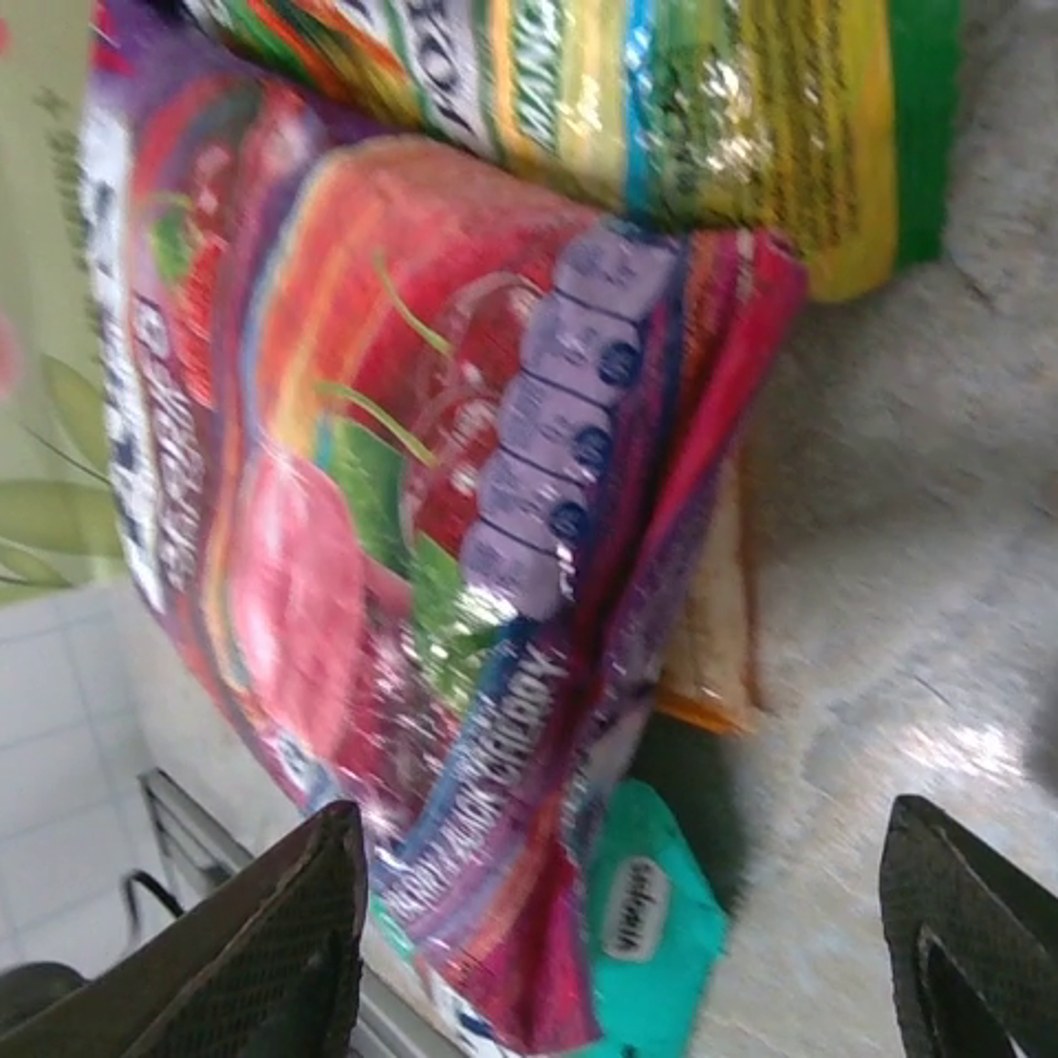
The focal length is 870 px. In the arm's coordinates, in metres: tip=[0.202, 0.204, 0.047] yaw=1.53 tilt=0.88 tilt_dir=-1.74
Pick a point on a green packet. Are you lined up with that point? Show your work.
Green packet: pixel (655, 924)
Going straight down, the gripper lands at: (845, 718)
Offset right in the picture ~ -0.025 m
Offset up in the picture ~ -0.048 m
Picture right, in the arm's axes = (cos(yaw), sin(yaw)) = (cos(1.53), sin(1.53)) = (0.041, 0.999)
Picture up, in the arm's axes = (-sin(yaw), cos(yaw)) = (-0.999, 0.041)
Move = offset right * picture right + offset up * picture up = -0.025 * (0.041, 0.999) + (-0.048) * (-0.999, 0.041) = (0.047, -0.027) m
New position = tip + move = (0.202, 0.204) + (0.047, -0.027) = (0.249, 0.177) m
Length of the move = sqrt(0.047**2 + (-0.027)**2) = 0.054 m
Lined up (within 0.02 m)? 0.054 >= 0.02, so no
